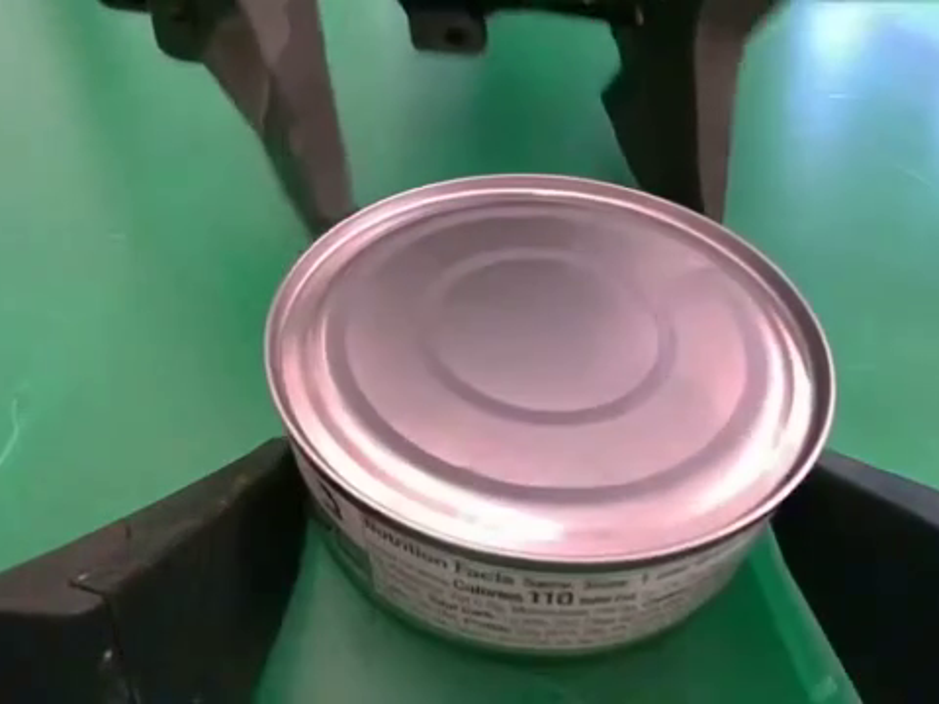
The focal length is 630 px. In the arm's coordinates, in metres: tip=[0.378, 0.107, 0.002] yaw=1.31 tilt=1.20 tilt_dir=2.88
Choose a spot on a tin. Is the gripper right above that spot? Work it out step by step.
Tin: pixel (548, 372)
Going straight down, the gripper lands at: (537, 461)
Gap right in the picture ≈ 0.000 m
Gap up in the picture ≈ 0.002 m
Picture right, in the arm's axes = (cos(yaw), sin(yaw)) = (cos(1.31), sin(1.31)) = (0.258, 0.966)
Picture up, in the arm's axes = (-sin(yaw), cos(yaw)) = (-0.966, 0.258)
Move = gap right × picture right + gap up × picture up = 0.000 × (0.258, 0.966) + 0.002 × (-0.966, 0.258) = (-0.002, 0.001) m
New position = tip + move = (0.378, 0.107) + (-0.002, 0.001) = (0.376, 0.108) m
Length of the move = √((-0.002)² + 0.001²) = 0.002 m
Lined up (within 0.02 m)? 0.002 < 0.02, so yes
